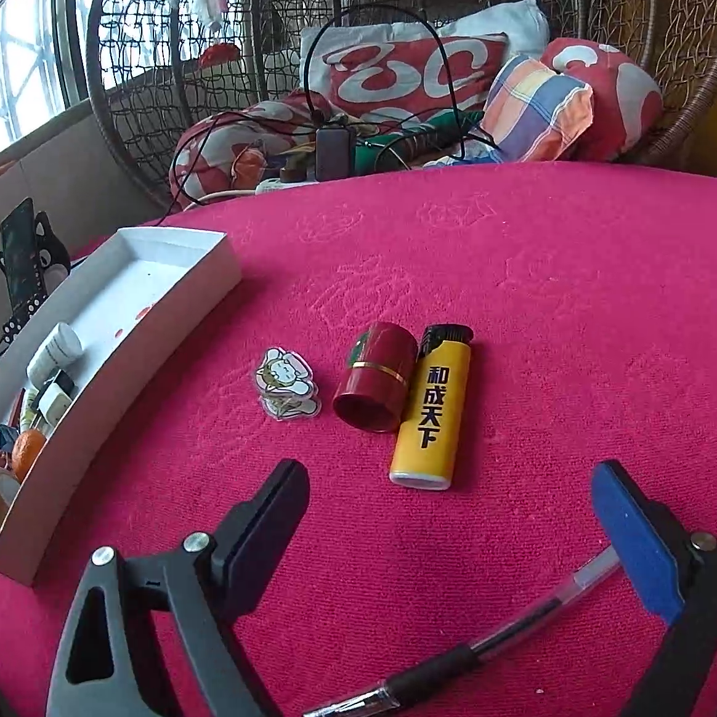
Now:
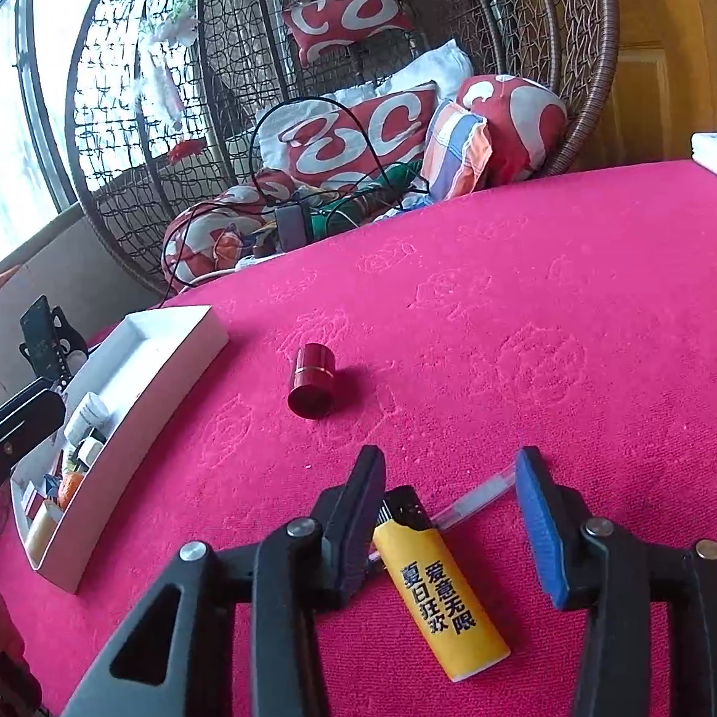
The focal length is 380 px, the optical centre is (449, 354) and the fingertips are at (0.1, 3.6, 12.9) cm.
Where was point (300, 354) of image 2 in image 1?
[359, 336]
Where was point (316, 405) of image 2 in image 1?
[376, 414]
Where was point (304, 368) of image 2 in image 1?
[367, 363]
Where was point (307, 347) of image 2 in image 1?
[373, 332]
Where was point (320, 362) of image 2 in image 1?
[391, 359]
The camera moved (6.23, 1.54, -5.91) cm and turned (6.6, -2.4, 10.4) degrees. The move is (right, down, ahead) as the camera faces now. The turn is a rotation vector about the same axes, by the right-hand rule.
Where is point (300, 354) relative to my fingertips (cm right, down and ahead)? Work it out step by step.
Same point in image 1: (359, 336)
Lens distortion: too large to triangulate
Depth ≈ 22.4 cm
Right of the camera ≈ -9.3 cm
Down from the camera ≈ 0.0 cm
From the fingertips = (right, down, depth) − fingertips = (-9.3, 0.0, 22.4) − (0.1, 3.6, 12.9) = (-9.4, -3.6, 9.5) cm
If I closed now, would that point be between the fingertips? no
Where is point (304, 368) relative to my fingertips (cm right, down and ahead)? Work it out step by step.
Same point in image 1: (367, 363)
Lens distortion: too large to triangulate
Depth ≈ 21.4 cm
Right of the camera ≈ -8.6 cm
Down from the camera ≈ 0.8 cm
From the fingertips = (right, down, depth) − fingertips = (-8.6, 0.8, 21.4) − (0.1, 3.6, 12.9) = (-8.7, -2.8, 8.5) cm
If I closed now, would that point be between the fingertips? no
